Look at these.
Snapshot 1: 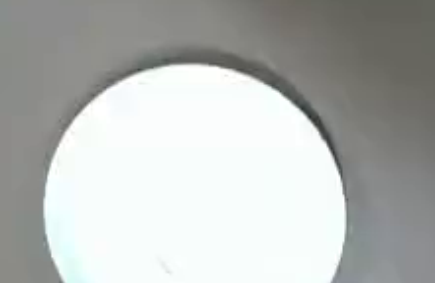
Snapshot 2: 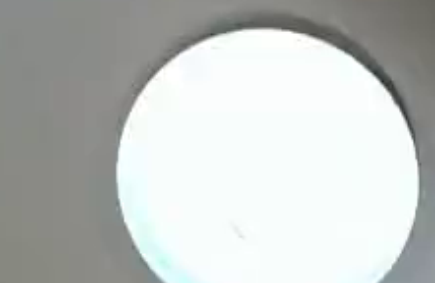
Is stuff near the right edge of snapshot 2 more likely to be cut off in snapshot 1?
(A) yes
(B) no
B
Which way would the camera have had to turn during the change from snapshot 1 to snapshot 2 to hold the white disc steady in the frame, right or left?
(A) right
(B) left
A
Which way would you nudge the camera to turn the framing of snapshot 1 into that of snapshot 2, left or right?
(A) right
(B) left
B
